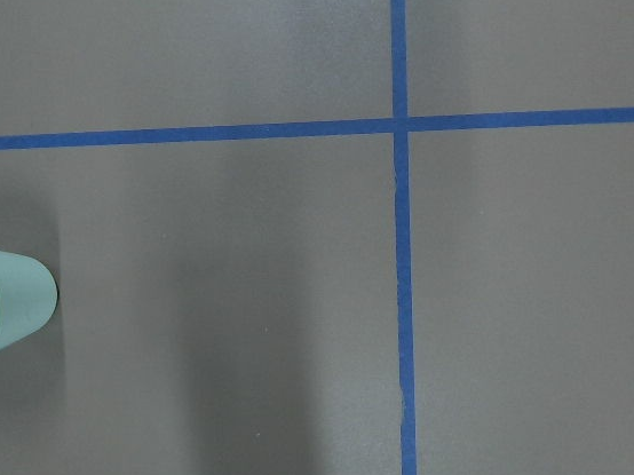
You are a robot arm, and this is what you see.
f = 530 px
**How far off is the surface at 199,128 from the surface at 324,134? Round it. Answer in a sentence.**
The distance from the surface at 324,134 to the surface at 199,128 is 9 cm.

**Estimate how far from the lens the surface at 324,134 is. Round it. Answer in a sentence.**
Along the camera's viewing axis, the surface at 324,134 is 37 cm out.

**How far are the surface at 616,416 and the surface at 76,341 from each other? Round it. Answer in a sentence.**
Going straight from the surface at 616,416 to the surface at 76,341 covers 38 cm.

